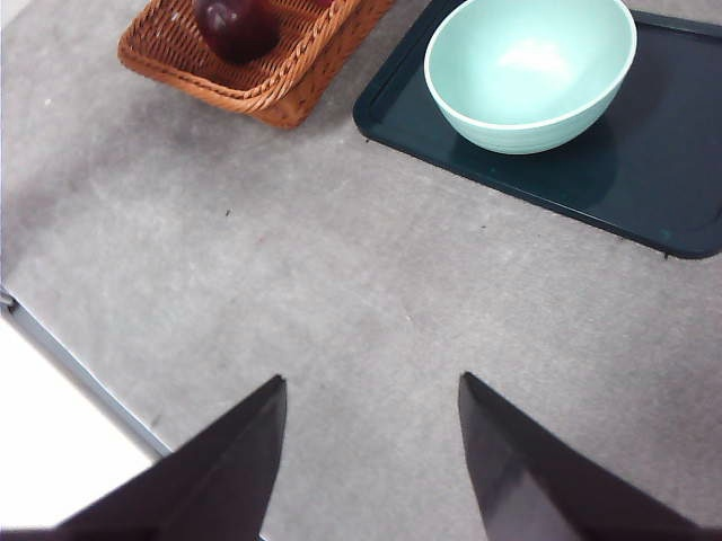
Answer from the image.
Query: Could a small rightward step, from the camera's view, help line the gripper up with the plum?
Result: no
Query: In a selfie-style mirrored version of this photo, is the tray at (x=666, y=214) on the left side?
Result: yes
